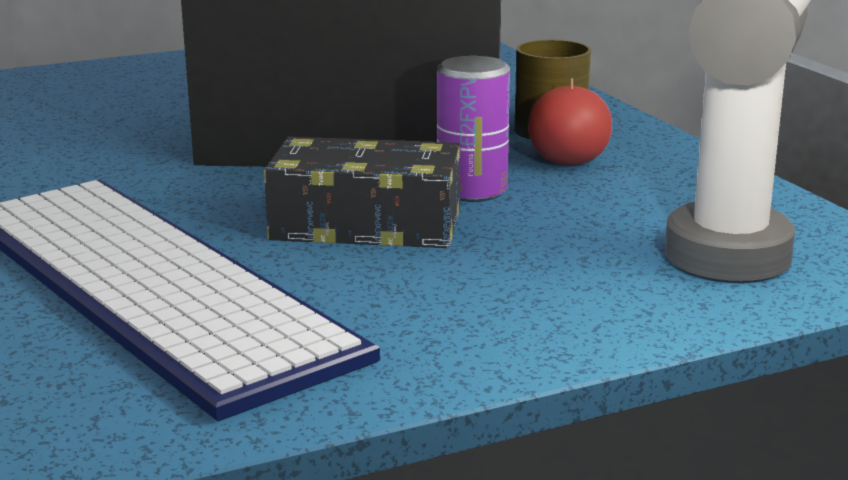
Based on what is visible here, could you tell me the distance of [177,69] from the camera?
1.614m

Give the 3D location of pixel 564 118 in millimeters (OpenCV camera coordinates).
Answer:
(134, -116, 1233)

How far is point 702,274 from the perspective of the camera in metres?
1.024

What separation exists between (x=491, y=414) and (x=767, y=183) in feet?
1.056

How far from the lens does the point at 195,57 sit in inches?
48.83

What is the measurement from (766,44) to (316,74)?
18.03 inches

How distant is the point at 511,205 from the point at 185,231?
29.5cm

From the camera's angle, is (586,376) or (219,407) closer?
(219,407)

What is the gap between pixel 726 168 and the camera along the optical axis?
100.6cm

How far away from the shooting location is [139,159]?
1.301m

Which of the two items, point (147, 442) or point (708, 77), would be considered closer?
point (147, 442)

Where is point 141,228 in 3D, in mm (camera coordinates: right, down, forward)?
(-237, -10, 1087)

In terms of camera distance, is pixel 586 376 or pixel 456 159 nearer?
pixel 586 376

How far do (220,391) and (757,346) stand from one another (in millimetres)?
382

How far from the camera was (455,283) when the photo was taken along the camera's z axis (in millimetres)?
1023

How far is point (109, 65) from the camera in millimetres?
1633

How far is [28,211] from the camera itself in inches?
44.29

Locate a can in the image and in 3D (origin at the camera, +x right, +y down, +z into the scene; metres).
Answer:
[476,122], at (0.047, -0.105, 1.154)
